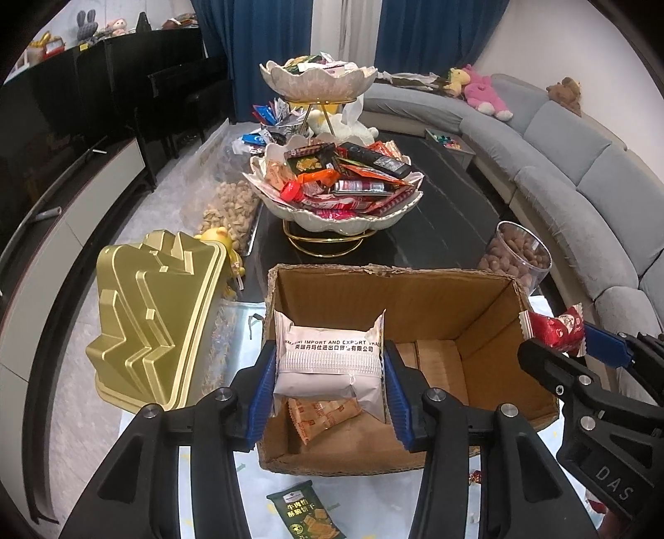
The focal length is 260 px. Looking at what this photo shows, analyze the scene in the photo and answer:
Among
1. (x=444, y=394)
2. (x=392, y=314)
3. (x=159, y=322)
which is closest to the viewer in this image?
(x=444, y=394)

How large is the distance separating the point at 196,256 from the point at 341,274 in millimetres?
152

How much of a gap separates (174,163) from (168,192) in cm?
42.4

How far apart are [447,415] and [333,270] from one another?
0.147 meters

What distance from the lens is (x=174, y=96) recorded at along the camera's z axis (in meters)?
1.058

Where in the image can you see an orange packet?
(321, 414)

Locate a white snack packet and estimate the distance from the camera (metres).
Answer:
[327,365], 0.095 metres

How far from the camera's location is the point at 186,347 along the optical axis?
19.6cm

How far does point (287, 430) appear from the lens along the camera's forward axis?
226mm

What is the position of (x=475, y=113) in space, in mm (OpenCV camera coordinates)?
(1052, -1207, 1311)

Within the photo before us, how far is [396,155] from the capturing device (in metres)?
0.407

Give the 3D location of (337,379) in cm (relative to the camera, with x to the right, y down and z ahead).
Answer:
(0.3, 3.7, 9.3)

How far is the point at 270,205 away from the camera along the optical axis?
1.068 feet

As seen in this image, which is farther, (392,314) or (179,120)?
(179,120)

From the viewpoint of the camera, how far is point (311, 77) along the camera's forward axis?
26.9cm

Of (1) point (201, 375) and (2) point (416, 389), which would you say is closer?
(2) point (416, 389)

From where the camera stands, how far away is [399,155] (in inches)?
15.98

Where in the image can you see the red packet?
(554, 328)

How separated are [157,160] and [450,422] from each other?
1.935m

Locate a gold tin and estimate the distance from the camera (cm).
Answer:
(154, 319), 17.3 cm

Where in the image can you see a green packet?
[304, 514]

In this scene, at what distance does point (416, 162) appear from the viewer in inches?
25.79

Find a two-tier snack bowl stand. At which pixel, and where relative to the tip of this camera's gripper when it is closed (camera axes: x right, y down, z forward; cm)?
[332,202], offset (0.4, -14.3, 20.5)
